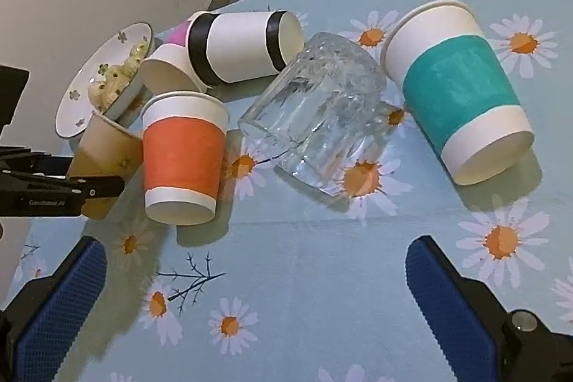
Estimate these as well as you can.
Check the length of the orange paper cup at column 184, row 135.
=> 10.7 centimetres
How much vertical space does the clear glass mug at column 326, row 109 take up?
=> 6.5 centimetres
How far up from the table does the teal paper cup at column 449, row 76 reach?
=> 7.0 centimetres
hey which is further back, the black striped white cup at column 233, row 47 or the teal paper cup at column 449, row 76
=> the black striped white cup
